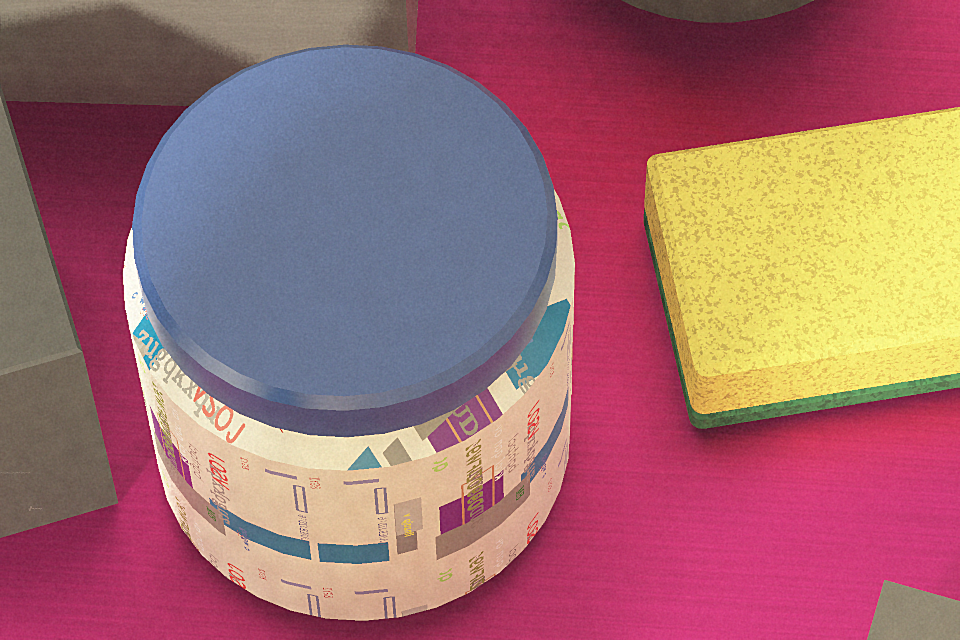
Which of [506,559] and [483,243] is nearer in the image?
[483,243]

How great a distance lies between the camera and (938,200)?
73.4 cm

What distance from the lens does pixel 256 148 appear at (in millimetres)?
661

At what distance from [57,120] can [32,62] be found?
0.018m

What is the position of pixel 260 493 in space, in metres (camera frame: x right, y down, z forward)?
(-0.043, 0.034, 0.665)

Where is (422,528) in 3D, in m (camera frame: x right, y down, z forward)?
(-0.012, 0.042, 0.676)

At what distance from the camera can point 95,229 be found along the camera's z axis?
764mm

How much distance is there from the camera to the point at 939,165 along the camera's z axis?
739mm

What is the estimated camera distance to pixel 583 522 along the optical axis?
72.7 centimetres

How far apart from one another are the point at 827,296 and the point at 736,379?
1.05 inches

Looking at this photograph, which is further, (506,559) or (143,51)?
(143,51)

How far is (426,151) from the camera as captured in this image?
2.165 feet

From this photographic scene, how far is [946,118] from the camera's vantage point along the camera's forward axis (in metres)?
0.744

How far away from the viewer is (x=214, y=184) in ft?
2.155

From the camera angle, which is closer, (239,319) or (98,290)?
(239,319)

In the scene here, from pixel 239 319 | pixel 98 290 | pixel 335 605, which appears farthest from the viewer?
pixel 98 290

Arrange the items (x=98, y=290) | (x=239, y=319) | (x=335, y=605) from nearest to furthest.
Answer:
1. (x=239, y=319)
2. (x=335, y=605)
3. (x=98, y=290)

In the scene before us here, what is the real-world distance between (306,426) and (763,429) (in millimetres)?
135

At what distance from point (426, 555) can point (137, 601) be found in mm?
71

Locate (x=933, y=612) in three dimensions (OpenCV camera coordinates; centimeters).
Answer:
(8.8, 5.7, 65.3)

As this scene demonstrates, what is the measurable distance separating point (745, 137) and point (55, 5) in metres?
0.160

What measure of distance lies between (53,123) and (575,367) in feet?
0.445

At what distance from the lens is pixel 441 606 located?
718 millimetres
